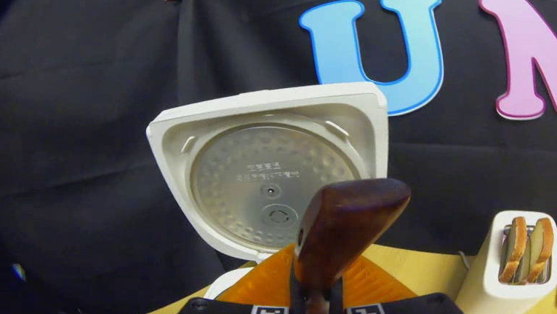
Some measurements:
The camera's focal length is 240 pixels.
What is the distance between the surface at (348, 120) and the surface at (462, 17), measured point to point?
408 millimeters.
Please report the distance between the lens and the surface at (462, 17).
263 millimeters.
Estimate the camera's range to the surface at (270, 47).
517 millimeters.
